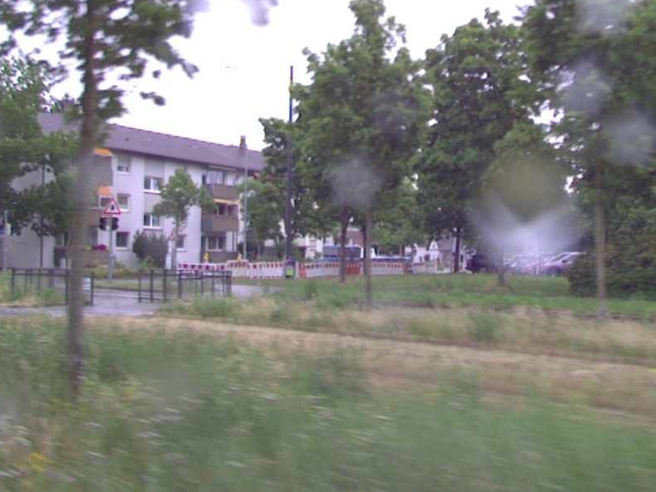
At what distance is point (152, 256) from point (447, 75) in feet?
119

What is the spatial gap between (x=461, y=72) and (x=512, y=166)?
4.67m

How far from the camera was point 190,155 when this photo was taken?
2772 inches

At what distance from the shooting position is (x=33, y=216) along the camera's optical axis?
53.5 metres

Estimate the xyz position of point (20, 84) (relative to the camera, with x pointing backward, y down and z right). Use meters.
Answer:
(-50.04, -9.34, -18.12)

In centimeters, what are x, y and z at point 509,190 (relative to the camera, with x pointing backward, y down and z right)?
(-3065, -202, 692)

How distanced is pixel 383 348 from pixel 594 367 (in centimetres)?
353

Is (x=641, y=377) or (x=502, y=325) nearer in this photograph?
(x=641, y=377)

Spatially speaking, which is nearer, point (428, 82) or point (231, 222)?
point (428, 82)

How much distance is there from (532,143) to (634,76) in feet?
39.1

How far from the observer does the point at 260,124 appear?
43692mm

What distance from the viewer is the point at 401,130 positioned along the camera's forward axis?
18.3 m

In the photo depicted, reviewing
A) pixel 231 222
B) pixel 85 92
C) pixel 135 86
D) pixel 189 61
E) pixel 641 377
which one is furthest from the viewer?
pixel 231 222

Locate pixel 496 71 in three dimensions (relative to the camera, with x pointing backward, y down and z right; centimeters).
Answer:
(-2820, -591, 590)

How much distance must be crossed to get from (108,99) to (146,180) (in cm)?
5923

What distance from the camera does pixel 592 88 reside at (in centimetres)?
1309

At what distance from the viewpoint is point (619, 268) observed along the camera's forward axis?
25639mm

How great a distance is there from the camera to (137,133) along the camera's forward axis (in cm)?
7069

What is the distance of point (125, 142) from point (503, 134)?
41.3 metres

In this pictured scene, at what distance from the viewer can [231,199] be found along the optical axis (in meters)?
70.4

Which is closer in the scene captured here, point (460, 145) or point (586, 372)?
point (586, 372)

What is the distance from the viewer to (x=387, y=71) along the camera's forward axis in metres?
17.3

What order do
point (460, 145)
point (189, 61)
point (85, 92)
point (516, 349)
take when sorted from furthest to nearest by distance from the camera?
point (460, 145) > point (516, 349) > point (189, 61) > point (85, 92)
